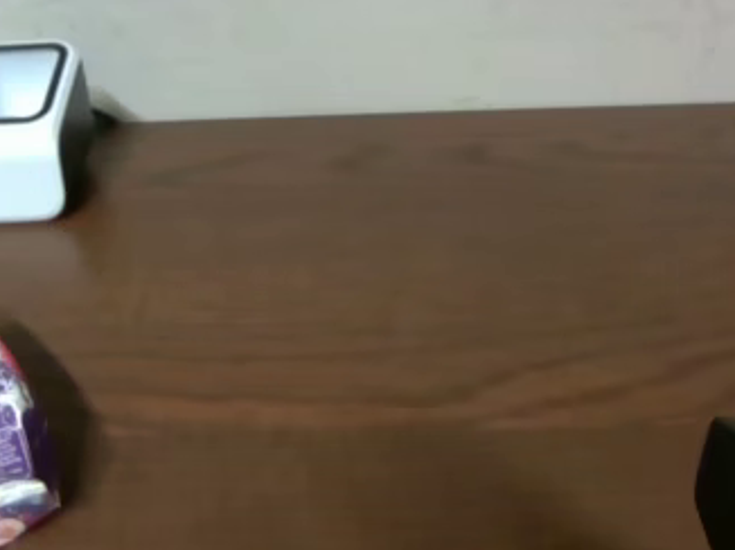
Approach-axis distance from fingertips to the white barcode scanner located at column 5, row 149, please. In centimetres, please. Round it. roughly 35 centimeters
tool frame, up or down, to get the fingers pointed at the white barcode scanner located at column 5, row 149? down
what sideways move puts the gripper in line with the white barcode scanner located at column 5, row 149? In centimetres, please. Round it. left: 19 centimeters
